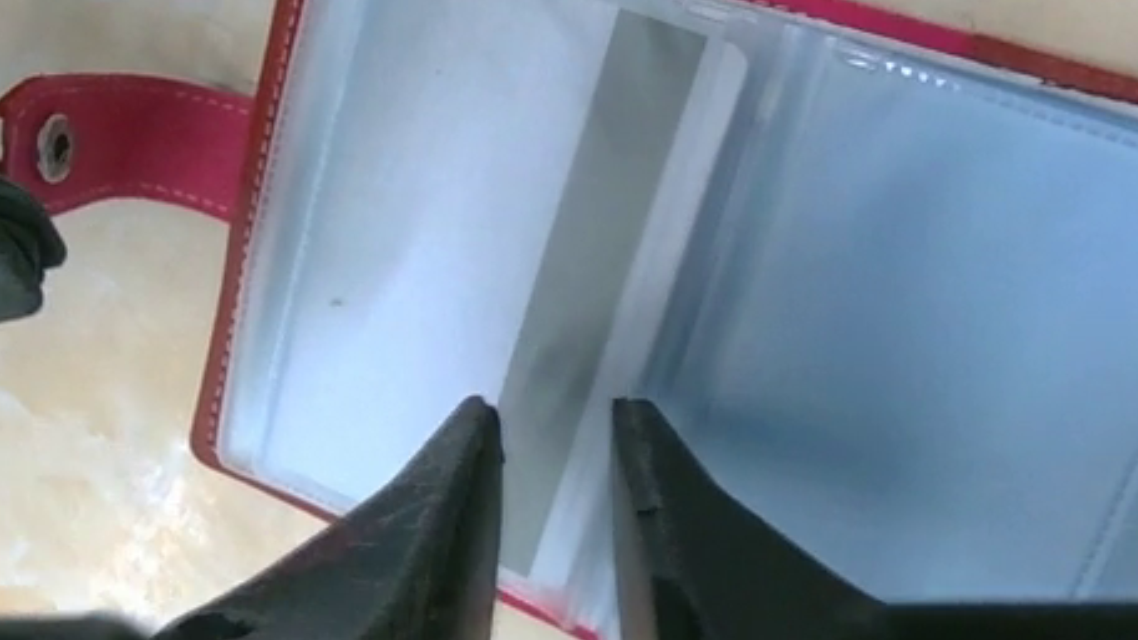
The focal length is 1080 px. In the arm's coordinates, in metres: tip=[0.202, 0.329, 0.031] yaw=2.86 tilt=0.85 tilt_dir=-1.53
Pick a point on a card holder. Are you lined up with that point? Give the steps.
Card holder: at (987, 285)
Spot straight below the gripper: (585, 402)
Gap right in the picture ~ 0.055 m
Gap up in the picture ~ 0.019 m
Picture right, in the arm's axes = (cos(yaw), sin(yaw)) = (cos(2.86), sin(2.86)) = (-0.961, 0.278)
Picture up, in the arm's axes = (-sin(yaw), cos(yaw)) = (-0.278, -0.961)
Move = gap right * picture right + gap up * picture up = 0.055 * (-0.961, 0.278) + 0.019 * (-0.278, -0.961) = (-0.058, -0.003) m
Target = tip + move = (0.202, 0.329) + (-0.058, -0.003) = (0.144, 0.326) m
Distance to move = sqrt((-0.058)**2 + (-0.003)**2) = 0.058 m
Lined up (within 0.02 m)? 0.058 >= 0.02, so no
